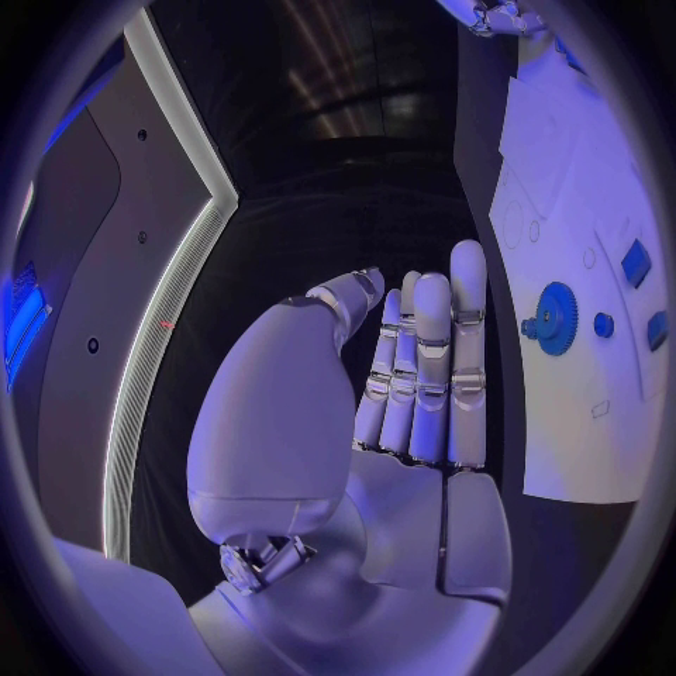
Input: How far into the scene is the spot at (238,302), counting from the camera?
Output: 95.0 centimeters
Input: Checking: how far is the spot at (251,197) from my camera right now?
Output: 135.4 centimeters
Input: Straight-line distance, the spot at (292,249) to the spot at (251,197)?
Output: 86.7 centimeters
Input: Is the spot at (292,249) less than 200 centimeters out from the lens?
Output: yes
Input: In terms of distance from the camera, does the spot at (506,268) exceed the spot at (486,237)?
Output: no
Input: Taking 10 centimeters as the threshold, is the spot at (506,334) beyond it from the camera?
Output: yes
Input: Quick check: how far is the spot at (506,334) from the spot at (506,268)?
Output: 9.8 centimeters
